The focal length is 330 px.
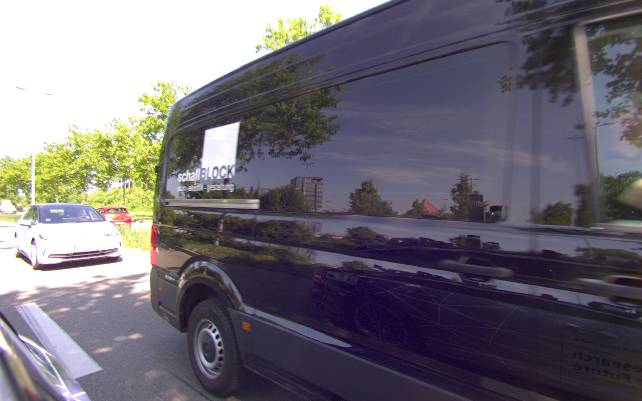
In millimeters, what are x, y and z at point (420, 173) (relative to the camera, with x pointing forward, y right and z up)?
(1518, 473, 112)

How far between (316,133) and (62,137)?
57.4 meters

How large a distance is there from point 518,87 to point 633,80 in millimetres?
1701

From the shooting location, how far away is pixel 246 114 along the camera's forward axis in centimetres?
241

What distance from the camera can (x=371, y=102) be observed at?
1684 mm

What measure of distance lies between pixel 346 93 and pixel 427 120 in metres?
0.53

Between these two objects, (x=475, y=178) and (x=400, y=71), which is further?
(x=400, y=71)

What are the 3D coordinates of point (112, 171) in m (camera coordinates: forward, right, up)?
(39.78, -24.32, 3.20)

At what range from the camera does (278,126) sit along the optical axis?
2.17 m

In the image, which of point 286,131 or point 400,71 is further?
point 286,131

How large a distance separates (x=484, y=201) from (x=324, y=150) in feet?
2.82

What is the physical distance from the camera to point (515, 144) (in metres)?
1.29

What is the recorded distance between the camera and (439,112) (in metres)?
1.56

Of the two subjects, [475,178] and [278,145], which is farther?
[278,145]

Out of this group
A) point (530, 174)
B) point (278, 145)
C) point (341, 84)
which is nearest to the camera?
point (530, 174)

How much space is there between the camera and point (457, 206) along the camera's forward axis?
4.37ft

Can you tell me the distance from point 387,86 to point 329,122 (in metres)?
0.40

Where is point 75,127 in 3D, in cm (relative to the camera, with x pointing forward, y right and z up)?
(4704, -3389, 988)

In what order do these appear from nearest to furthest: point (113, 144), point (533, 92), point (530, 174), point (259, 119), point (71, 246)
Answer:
point (530, 174)
point (533, 92)
point (259, 119)
point (71, 246)
point (113, 144)

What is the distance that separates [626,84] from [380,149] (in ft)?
6.26

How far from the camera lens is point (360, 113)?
1.56 metres

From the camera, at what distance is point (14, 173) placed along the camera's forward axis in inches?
2495

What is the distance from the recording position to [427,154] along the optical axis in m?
1.49
